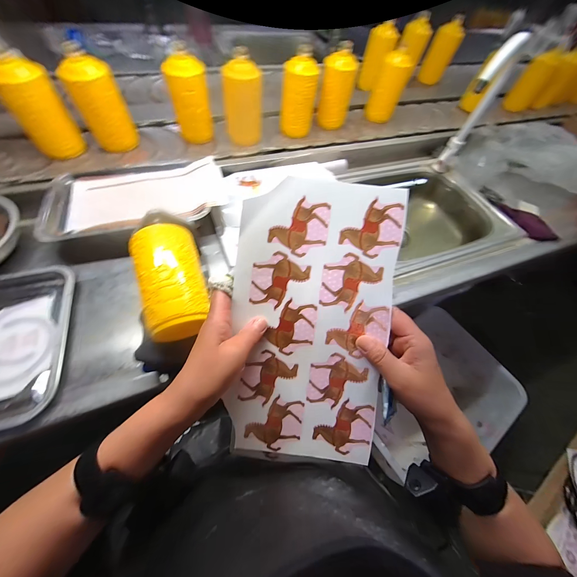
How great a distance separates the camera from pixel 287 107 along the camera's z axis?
66.4 cm

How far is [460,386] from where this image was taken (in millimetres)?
1046

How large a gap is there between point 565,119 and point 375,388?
1.320 meters

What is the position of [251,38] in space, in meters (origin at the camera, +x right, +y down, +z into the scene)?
(-0.177, -1.201, 1.169)

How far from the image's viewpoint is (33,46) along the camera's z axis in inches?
45.73

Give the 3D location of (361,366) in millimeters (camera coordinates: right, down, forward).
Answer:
(83, 88, 276)

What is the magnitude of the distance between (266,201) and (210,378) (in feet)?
0.615

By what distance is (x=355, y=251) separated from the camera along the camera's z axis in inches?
10.67

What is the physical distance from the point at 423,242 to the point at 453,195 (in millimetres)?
171

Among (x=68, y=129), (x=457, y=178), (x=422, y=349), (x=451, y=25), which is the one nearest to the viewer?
(x=422, y=349)

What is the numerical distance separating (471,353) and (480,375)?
0.089 m

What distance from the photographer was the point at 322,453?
0.282m

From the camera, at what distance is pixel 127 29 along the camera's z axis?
3.094ft

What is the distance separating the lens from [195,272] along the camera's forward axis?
1.193 ft

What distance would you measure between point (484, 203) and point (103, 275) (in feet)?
3.122

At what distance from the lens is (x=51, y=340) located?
0.389 m

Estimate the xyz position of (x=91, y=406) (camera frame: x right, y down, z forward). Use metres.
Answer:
(-0.286, 0.172, 0.353)

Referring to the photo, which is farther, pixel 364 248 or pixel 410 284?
pixel 410 284

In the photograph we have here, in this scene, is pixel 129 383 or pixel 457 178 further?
pixel 457 178

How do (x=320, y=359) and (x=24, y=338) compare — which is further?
(x=24, y=338)

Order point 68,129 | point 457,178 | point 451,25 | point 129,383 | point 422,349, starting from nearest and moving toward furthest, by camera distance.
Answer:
point 422,349, point 129,383, point 68,129, point 457,178, point 451,25

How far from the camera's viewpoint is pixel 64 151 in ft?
1.950

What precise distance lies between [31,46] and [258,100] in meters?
1.427
